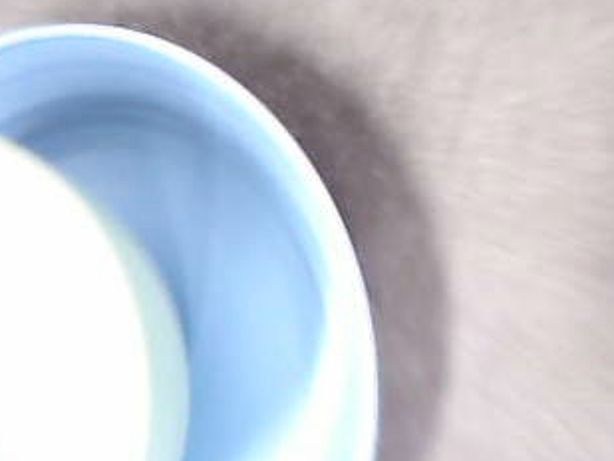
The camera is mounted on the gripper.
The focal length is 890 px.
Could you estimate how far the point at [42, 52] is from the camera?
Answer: Depth: 26.2 cm.
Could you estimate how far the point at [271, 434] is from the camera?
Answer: Depth: 23.6 cm.
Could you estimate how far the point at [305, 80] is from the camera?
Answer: Depth: 24.9 cm.
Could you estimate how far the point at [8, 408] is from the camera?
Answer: Depth: 26.1 cm.
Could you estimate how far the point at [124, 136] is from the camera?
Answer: Depth: 26.8 cm.
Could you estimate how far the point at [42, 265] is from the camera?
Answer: Depth: 25.0 cm.
